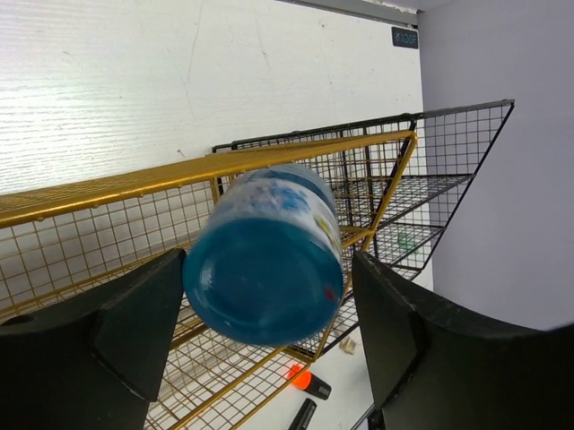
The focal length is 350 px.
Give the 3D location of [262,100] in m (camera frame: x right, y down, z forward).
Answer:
(-0.022, -0.146, 0.437)

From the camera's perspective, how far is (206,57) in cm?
37.8

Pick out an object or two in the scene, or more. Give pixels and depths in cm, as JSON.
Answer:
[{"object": "blue round tub", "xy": [265, 269], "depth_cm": 12.6}]

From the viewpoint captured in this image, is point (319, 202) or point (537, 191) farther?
point (537, 191)

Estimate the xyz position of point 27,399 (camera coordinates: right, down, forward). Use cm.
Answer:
(-4.5, 3.2, 6.2)

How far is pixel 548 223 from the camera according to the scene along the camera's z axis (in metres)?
0.70

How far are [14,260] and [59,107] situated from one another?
12.8 cm

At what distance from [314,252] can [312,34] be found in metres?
0.46

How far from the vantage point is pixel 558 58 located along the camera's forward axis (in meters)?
0.62

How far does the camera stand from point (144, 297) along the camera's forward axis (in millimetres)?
107

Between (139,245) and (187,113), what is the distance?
5.69 inches

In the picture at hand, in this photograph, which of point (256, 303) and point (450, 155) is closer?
point (256, 303)

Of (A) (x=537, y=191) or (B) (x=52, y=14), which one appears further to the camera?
(A) (x=537, y=191)

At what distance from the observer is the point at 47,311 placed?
0.08 meters

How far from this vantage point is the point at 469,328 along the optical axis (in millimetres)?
68

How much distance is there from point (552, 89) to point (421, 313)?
77.5 centimetres

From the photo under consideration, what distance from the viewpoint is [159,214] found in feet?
1.16

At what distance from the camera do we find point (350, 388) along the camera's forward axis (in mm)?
627
